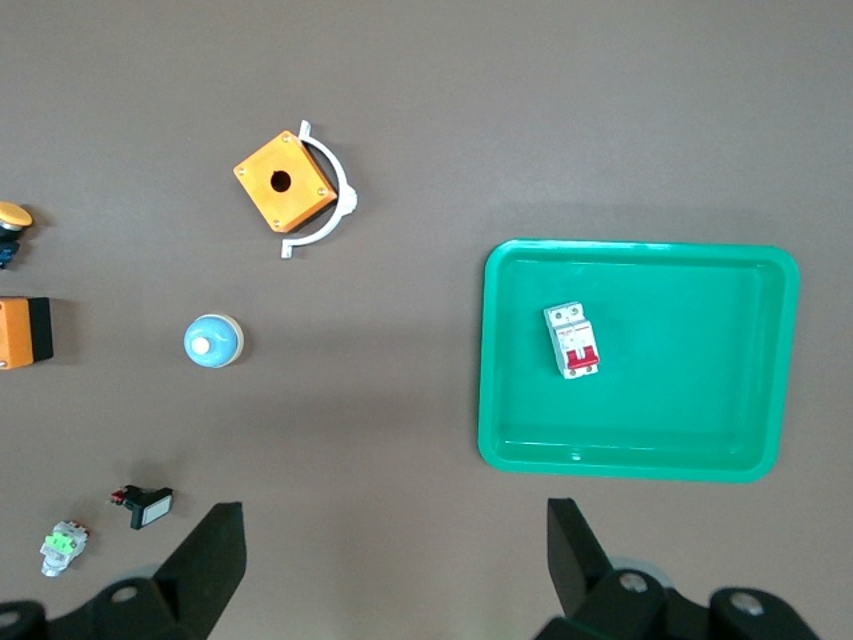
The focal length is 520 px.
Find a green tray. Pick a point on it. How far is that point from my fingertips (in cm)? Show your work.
Where the fingertips would meet: pixel (395, 510), depth ≈ 16.4 cm
Green tray: pixel (683, 403), depth ≈ 59.0 cm
Ahead = object depth − fingertip depth = 59.0 − 16.4 = 42.6 cm
Right of the fingertips ≈ 30.2 cm
Down from the fingertips ≈ 3.4 cm
Straight-line distance = √(ahead² + right² + down²) = √(42.6² + 30.2² + 3.4²) = 52.3 cm
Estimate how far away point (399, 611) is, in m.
0.653
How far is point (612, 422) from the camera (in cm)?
59.9
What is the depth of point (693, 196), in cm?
55.9
